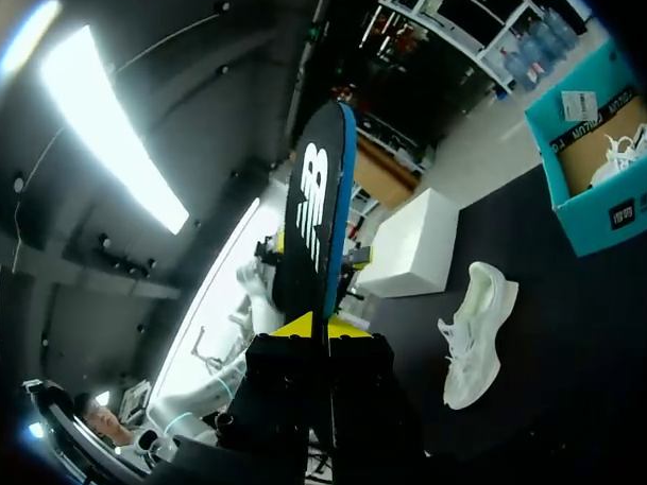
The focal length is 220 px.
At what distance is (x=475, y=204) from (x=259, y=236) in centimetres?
492.4

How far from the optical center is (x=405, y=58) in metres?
3.02

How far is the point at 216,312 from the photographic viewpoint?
4445mm

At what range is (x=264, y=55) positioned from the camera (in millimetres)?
2580

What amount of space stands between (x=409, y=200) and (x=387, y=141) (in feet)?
3.35

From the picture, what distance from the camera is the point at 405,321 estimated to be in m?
0.68

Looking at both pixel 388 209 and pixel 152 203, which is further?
pixel 388 209

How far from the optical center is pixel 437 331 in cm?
50.8

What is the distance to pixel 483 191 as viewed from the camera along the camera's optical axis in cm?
165.9

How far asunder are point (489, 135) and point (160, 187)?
11.085 feet

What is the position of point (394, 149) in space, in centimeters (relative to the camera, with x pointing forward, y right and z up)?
(330.8, 116.1, 151.0)

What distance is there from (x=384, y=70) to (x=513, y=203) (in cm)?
480.1

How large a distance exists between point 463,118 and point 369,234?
294.9 cm

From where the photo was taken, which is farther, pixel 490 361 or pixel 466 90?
pixel 466 90

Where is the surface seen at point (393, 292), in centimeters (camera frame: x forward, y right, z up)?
(77.8, 25.4, -18.3)

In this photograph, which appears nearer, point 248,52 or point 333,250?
point 333,250

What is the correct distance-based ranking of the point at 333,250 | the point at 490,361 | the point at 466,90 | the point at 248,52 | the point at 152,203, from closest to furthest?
the point at 333,250 → the point at 490,361 → the point at 152,203 → the point at 248,52 → the point at 466,90

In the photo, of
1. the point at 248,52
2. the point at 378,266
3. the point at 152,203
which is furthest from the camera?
the point at 248,52

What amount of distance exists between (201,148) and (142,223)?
5.097ft

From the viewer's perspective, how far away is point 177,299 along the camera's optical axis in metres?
4.28

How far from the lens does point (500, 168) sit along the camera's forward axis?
1491 millimetres

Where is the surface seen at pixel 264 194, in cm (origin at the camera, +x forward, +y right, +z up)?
(535.9, -147.5, 117.9)

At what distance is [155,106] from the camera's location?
156.2cm
